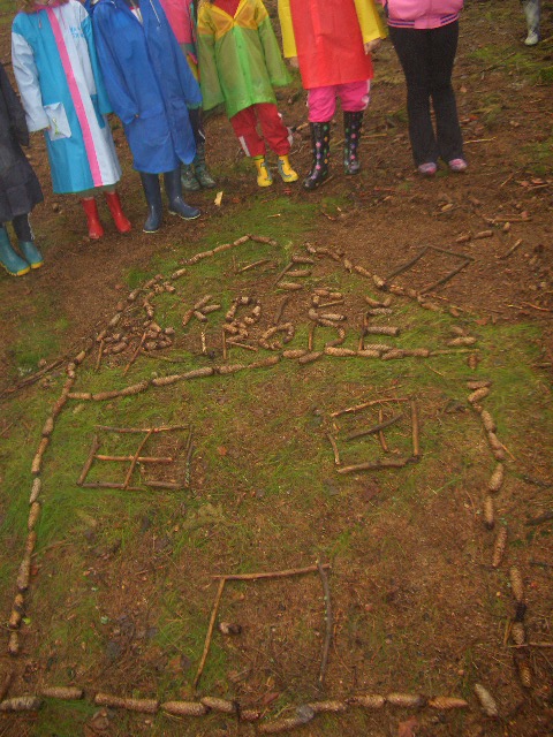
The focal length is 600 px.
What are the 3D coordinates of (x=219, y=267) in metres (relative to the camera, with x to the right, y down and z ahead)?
(-0.53, -0.94, 5.55)

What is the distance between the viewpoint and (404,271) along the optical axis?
193 inches

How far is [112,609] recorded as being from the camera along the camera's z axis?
310 cm

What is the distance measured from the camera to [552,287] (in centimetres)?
436

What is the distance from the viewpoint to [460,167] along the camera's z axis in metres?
5.87

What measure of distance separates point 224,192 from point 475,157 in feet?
8.93

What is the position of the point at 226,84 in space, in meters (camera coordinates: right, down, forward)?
(-0.51, -2.91, 6.11)

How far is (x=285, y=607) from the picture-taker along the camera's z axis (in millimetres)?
2969

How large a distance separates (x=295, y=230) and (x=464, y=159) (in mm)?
1862

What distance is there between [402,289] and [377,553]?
7.53ft

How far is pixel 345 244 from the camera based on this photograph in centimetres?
541

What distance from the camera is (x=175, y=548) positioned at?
3307 mm

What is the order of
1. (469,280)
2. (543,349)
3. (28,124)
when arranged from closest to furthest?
(543,349)
(469,280)
(28,124)

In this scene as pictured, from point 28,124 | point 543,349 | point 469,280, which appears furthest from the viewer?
point 28,124

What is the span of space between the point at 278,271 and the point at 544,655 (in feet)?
11.9

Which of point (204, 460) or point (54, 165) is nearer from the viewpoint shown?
point (204, 460)

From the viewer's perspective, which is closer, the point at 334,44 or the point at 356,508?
the point at 356,508

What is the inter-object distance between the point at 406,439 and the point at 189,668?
173 centimetres

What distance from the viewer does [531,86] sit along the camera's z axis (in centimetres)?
702

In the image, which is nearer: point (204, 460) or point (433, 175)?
point (204, 460)

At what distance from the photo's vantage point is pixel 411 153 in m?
6.54

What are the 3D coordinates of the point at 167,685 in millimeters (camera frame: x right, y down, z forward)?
(-510, 1486, 2793)

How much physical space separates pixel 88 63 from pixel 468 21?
6281 millimetres
